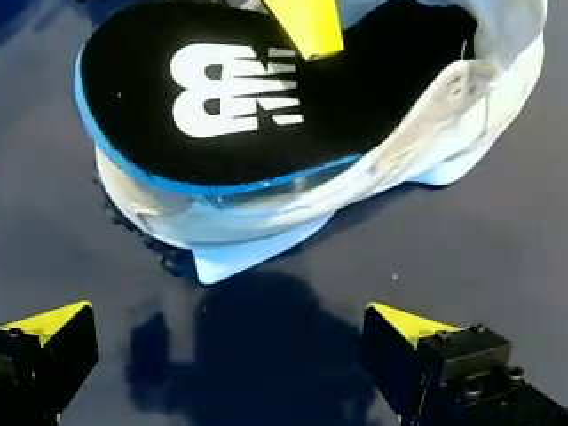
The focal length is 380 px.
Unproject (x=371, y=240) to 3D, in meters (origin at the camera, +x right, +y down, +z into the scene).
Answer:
(0.051, 0.016, 0.212)

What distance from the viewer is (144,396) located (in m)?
0.185

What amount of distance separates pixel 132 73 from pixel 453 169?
0.619ft

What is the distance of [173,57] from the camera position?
0.255 ft

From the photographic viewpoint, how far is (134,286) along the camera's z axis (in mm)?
196

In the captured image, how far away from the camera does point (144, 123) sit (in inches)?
2.78

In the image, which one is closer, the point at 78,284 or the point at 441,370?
the point at 441,370

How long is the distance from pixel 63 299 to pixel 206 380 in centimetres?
9.7

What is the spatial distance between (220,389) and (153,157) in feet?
0.537

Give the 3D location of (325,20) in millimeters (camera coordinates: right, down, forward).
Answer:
(13, -51, 91)

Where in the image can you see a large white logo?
[238, 89]

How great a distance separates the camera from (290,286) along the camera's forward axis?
0.204 meters

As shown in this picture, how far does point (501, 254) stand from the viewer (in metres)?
0.216

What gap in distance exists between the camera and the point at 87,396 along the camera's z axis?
7.15 inches

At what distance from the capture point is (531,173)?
0.229 meters

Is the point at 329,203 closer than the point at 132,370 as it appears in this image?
Yes

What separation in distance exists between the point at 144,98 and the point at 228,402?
176mm

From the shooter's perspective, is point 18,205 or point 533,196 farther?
point 533,196
